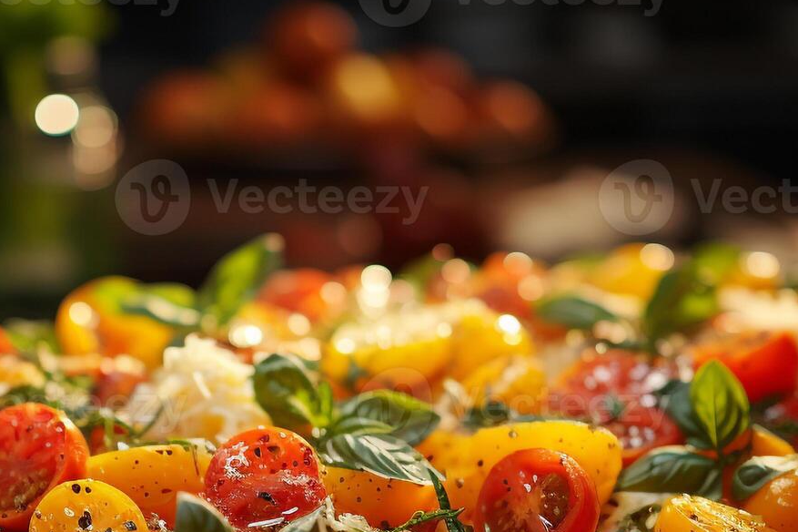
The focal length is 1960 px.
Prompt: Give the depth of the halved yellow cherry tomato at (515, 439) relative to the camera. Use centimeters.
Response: ~43.0 centimeters.

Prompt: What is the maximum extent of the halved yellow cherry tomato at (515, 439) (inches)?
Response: ~1.6 inches.

